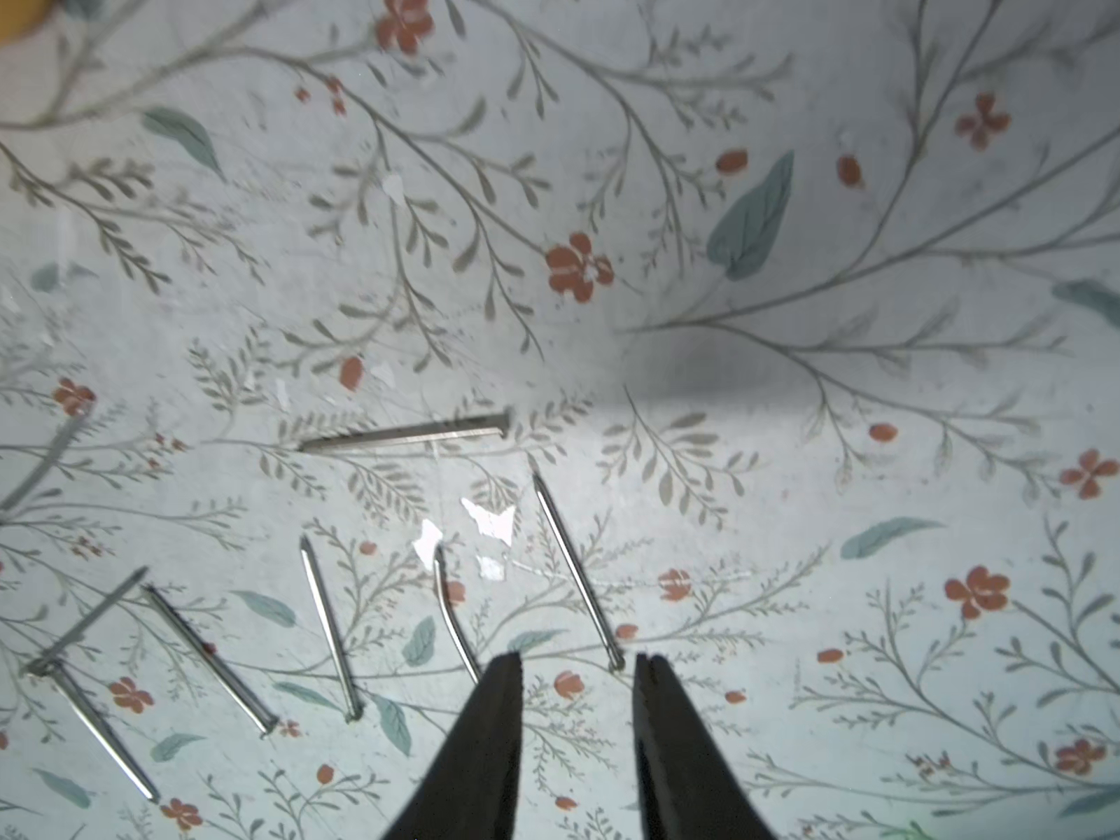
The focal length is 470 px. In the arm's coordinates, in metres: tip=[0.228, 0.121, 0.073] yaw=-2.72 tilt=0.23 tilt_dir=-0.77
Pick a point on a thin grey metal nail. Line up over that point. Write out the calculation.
Thin grey metal nail: pixel (540, 488)
Where the gripper would land: (603, 516)
Gap right in the image ≈ -0.022 m
Gap up in the image ≈ 0.009 m
Image right, in the arm's axes = (cos(yaw), sin(yaw)) = (cos(-2.72), sin(-2.72)) = (-0.912, -0.409)
Image up, in the arm's axes = (-sin(yaw), cos(yaw)) = (0.409, -0.912)
Move = gap right · image right + gap up · image up = -0.022 · (-0.912, -0.409) + 0.009 · (0.409, -0.912) = (0.024, 0.001) m
New position = tip + move = (0.228, 0.121) + (0.024, 0.001) = (0.252, 0.122) m
Distance to move = √(0.024² + 0.001²) = 0.024 m
Lined up before moving (within 0.02 m)? 0.024 ≥ 0.02, so no
